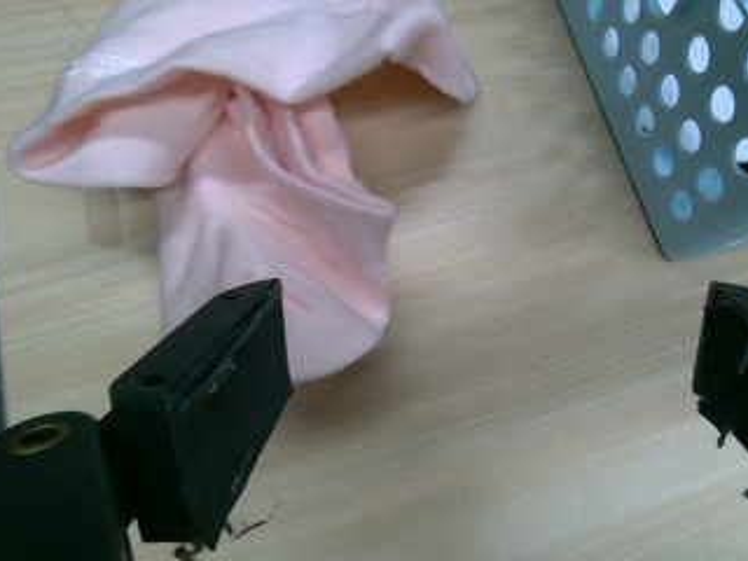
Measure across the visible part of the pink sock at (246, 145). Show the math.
Actual span ≈ 8.3 cm
Edges: (66, 75), (373, 194)
Apparent span = √((373 - 66)² + (194 - 75)²) = 329 px
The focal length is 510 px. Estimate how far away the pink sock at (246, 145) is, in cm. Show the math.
Depth = focal length · actual span / apparent span = 510 · 8.3 / 329 = 12.9 cm
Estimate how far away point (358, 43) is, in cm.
13.0
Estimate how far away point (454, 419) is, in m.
0.157
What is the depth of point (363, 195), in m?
0.130
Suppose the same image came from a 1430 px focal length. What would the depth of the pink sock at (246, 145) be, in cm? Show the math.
Depth = focal length · actual span / apparent span = 1430 · 8.3 / 329 = 36.1 cm
